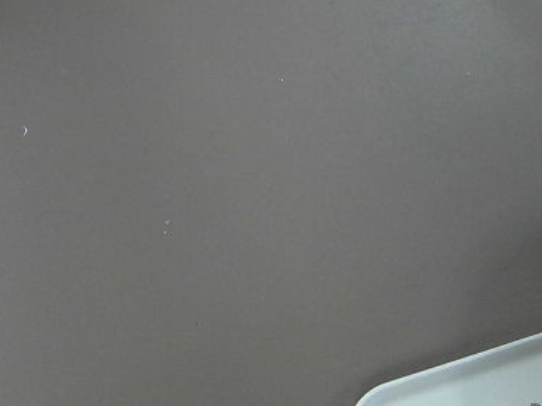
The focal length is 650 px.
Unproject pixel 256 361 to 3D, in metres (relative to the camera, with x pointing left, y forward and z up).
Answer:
(0.008, 0.395, -0.098)

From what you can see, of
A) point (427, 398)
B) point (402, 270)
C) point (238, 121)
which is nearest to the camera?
point (427, 398)

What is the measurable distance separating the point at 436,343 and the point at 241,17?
0.848ft

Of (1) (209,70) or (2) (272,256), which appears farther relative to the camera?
(1) (209,70)

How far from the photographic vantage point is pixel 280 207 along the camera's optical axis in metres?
0.427

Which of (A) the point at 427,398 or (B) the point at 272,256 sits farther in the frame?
(B) the point at 272,256

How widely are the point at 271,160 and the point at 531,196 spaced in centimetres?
16.7

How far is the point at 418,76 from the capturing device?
45.6cm

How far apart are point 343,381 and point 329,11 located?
0.835ft

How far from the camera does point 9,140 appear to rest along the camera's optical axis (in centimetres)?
44.3

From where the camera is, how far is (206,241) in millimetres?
420

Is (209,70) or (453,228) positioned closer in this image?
(453,228)

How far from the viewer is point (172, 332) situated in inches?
15.78

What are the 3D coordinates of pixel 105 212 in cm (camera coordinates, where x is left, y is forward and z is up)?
(11.0, 42.6, -0.6)

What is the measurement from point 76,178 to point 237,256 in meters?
0.122

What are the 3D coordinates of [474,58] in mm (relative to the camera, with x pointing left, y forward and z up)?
(-136, 460, 97)

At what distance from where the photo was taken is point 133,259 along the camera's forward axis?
41.6cm

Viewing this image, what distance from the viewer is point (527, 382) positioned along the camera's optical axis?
389 mm

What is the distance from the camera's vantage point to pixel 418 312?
0.405 m

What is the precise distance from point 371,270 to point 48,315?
20.8 centimetres

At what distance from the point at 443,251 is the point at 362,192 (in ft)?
0.206

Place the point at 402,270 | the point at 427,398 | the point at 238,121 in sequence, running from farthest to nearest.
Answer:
the point at 238,121
the point at 402,270
the point at 427,398

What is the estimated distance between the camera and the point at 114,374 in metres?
0.392
